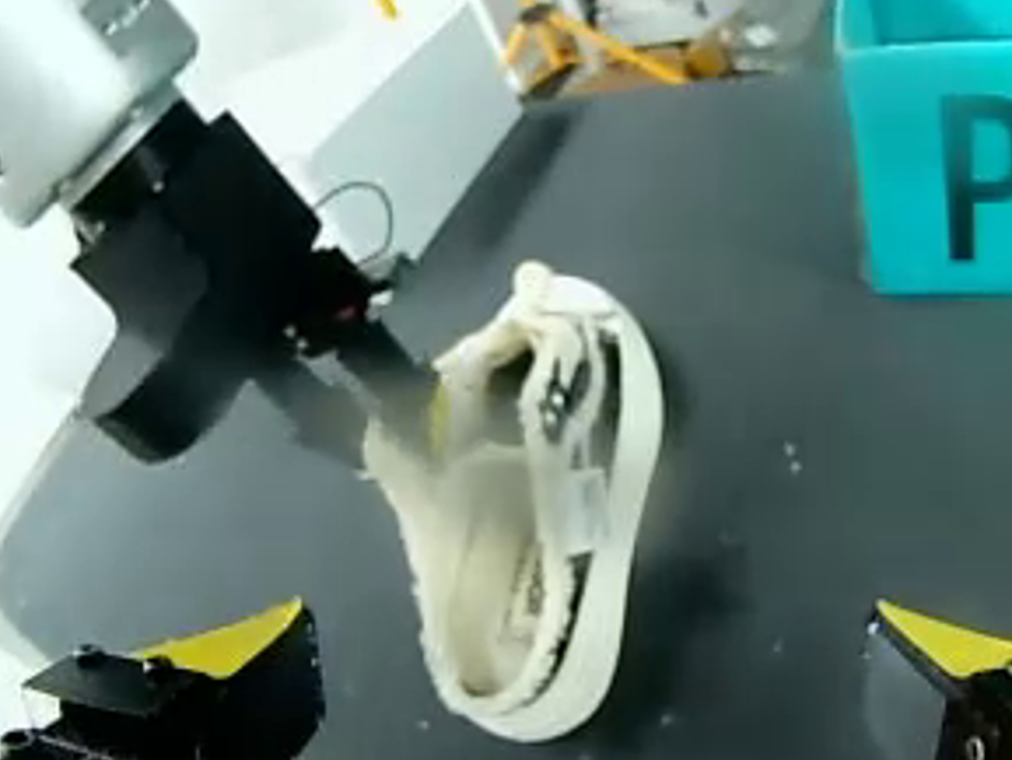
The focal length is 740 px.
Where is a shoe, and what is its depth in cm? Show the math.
Location: (516, 509)
Edge pixels: (368, 471), (639, 525)
Size in pixels = sqrt((639 - 368)^2 + (525 - 471)^2) = 276 px
Physical size: about 12.6 cm
Depth = focal length * physical size / size in pixels = 740 * 12.6 / 276 = 33.8 cm
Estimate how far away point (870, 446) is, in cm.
34.6
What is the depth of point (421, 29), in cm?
64.8
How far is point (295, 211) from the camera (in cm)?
25.6
